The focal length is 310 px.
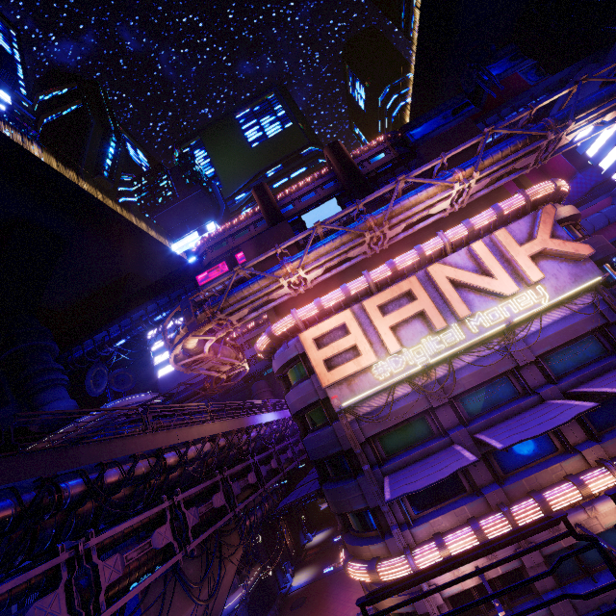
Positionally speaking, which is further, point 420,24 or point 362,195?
point 420,24

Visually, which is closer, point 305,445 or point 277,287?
point 277,287

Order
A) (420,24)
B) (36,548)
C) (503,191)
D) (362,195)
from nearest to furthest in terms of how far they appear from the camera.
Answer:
1. (36,548)
2. (503,191)
3. (362,195)
4. (420,24)

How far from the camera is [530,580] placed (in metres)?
3.35

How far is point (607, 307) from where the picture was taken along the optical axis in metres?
16.1

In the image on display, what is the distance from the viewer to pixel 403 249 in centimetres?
2298

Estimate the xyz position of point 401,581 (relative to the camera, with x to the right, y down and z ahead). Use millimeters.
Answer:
(1094, 3193, 3592)

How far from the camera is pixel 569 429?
15547mm

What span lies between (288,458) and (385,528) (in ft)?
58.5

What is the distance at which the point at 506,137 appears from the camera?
174ft

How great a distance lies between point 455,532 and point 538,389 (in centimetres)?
831

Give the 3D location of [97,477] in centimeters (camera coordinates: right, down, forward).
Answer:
(-717, 580, 1051)

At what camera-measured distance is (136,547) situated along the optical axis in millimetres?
12242

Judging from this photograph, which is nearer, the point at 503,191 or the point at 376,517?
the point at 376,517

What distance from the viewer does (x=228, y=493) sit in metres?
20.2

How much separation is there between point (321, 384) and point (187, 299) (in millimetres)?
8972

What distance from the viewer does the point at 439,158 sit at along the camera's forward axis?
639 inches

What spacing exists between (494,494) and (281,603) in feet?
118

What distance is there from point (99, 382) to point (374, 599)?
5326 centimetres

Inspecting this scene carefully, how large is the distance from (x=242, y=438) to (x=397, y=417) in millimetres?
11015

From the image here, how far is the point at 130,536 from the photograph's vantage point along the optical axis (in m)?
12.7

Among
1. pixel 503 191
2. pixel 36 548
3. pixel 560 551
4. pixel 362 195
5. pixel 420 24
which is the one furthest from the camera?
pixel 420 24

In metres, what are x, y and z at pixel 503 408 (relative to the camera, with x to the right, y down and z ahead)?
(10.34, 5.31, 16.27)
